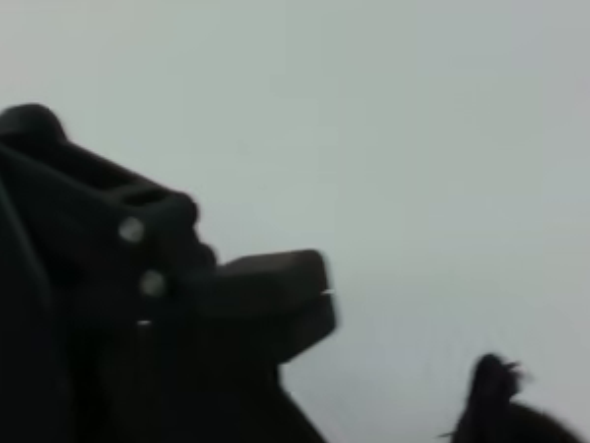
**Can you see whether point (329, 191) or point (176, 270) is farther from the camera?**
Point (329, 191) is deeper.

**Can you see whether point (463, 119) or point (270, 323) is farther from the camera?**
Point (463, 119) is deeper.

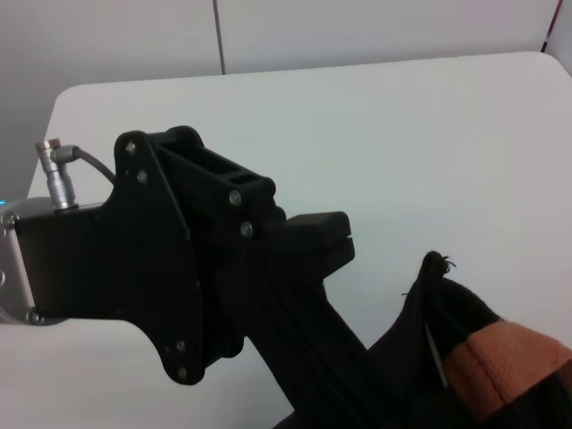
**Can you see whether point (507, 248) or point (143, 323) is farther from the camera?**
Point (507, 248) is deeper.

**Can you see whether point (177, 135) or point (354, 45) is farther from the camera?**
Point (354, 45) is deeper.

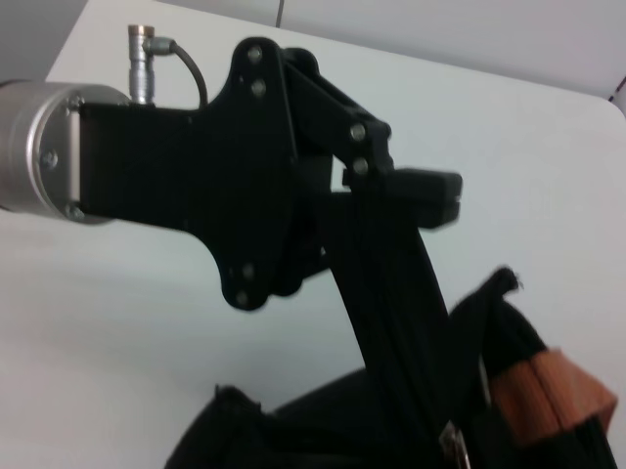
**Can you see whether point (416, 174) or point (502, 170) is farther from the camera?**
Point (502, 170) is deeper.

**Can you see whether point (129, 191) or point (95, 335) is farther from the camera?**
Point (95, 335) is deeper.

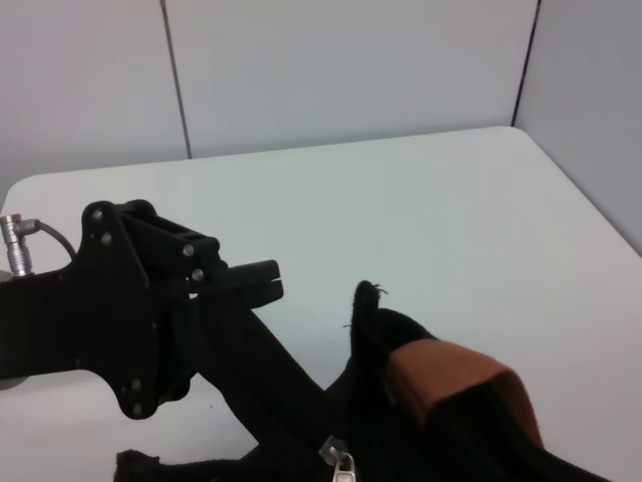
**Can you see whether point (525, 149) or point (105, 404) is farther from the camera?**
Point (525, 149) is deeper.

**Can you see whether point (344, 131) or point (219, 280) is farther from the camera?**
Point (344, 131) is deeper.

